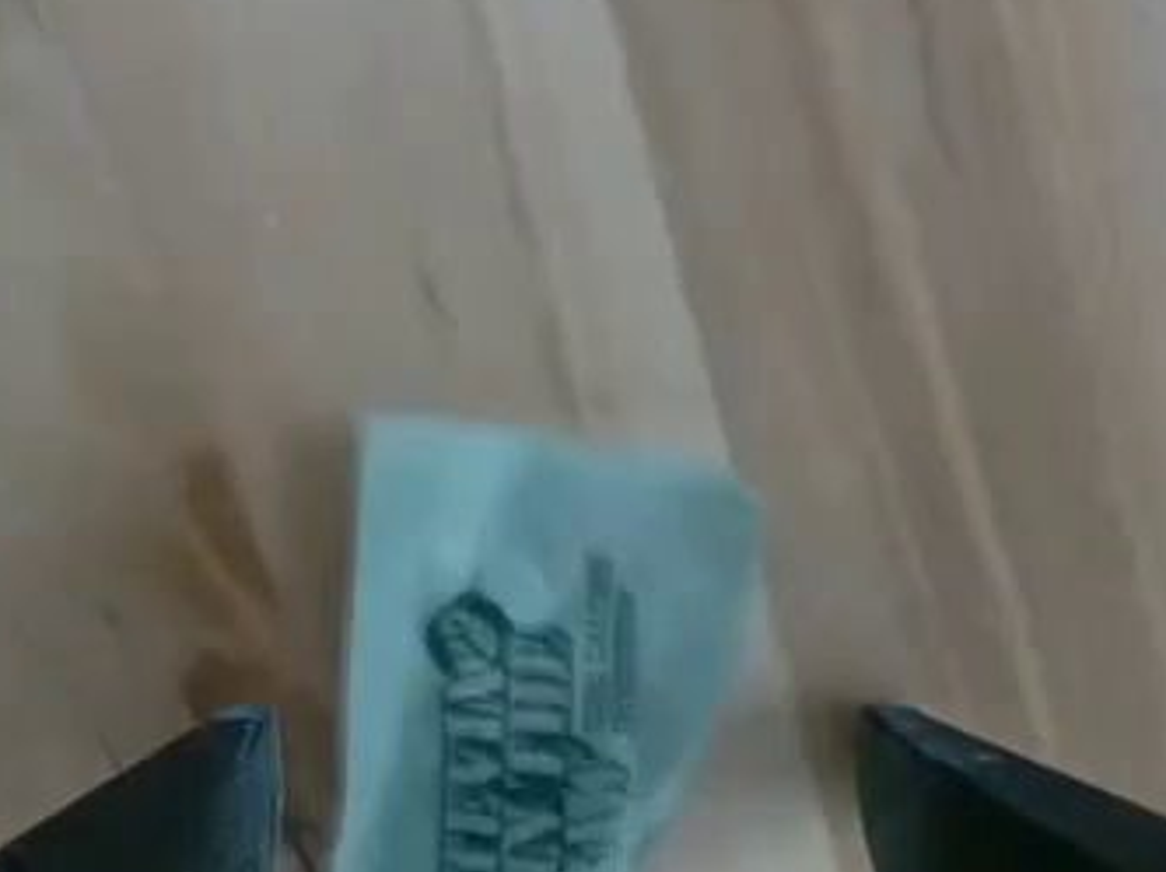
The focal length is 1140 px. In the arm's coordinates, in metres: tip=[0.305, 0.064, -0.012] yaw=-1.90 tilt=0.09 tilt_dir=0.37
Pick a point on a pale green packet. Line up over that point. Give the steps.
Pale green packet: pixel (530, 723)
Spot straight below the gripper: (585, 745)
Error right in the picture ~ -0.005 m
Error up in the picture ~ 0.007 m
Picture right, in the arm's axes = (cos(yaw), sin(yaw)) = (cos(-1.90), sin(-1.90)) = (-0.323, -0.946)
Picture up, in the arm's axes = (-sin(yaw), cos(yaw)) = (0.946, -0.323)
Move = error right * picture right + error up * picture up = -0.005 * (-0.323, -0.946) + 0.007 * (0.946, -0.323) = (0.008, 0.002) m
Goal = tip + move = (0.305, 0.064) + (0.008, 0.002) = (0.313, 0.066) m
Length of the move = sqrt(0.008**2 + 0.002**2) = 0.008 m
Already lined up (within 0.02 m)? 0.008 < 0.02, so yes
